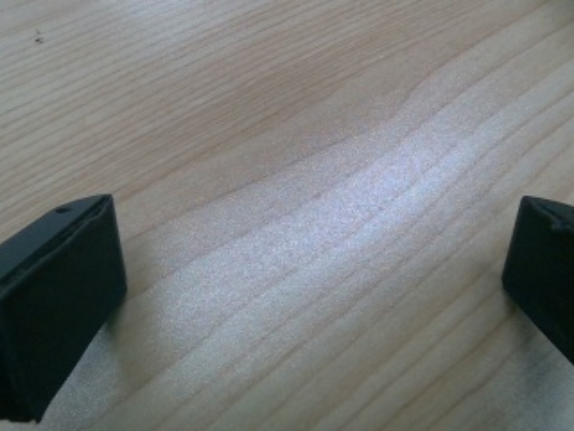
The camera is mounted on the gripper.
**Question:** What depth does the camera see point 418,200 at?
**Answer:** 10.6 cm

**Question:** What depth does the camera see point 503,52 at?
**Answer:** 12.7 cm

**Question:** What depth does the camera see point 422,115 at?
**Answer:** 11.6 cm

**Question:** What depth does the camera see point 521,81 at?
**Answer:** 12.2 cm

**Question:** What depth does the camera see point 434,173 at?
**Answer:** 10.9 cm

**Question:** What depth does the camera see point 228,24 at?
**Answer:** 13.0 cm

